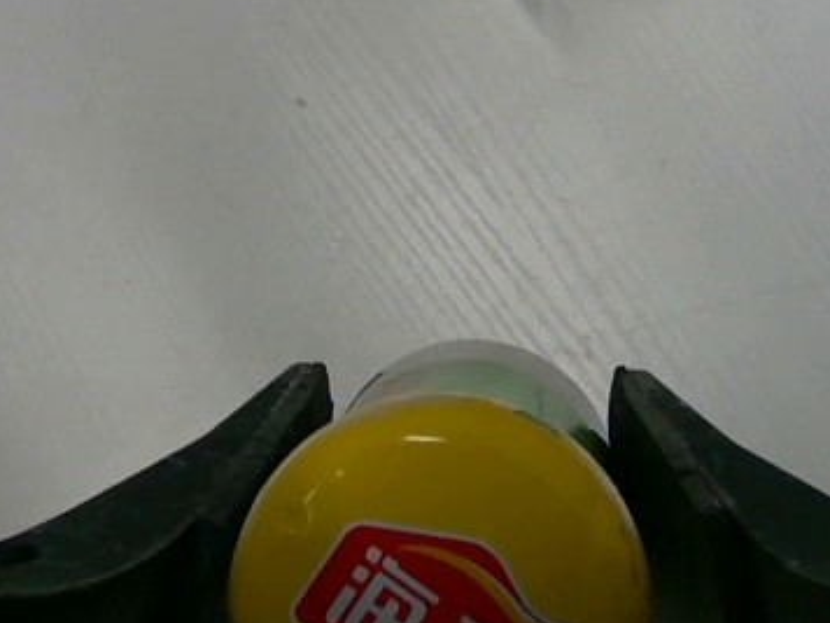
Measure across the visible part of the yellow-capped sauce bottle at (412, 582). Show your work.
Real span ≈ 3.4 cm
Endpoints: (229, 582), (649, 582)
Span in the image = 649 - 229 = 420 px
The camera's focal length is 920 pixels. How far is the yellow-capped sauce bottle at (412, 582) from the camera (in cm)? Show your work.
Depth = focal length × real span / span in the image = 920 × 3.4 / 420 = 7.4 cm
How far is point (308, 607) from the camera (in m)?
0.070
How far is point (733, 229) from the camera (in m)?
0.271
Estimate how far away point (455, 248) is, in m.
0.273
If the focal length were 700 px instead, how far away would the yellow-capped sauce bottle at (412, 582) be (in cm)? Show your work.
Depth = focal length × real span / span in the image = 700 × 3.4 / 420 = 5.7 cm
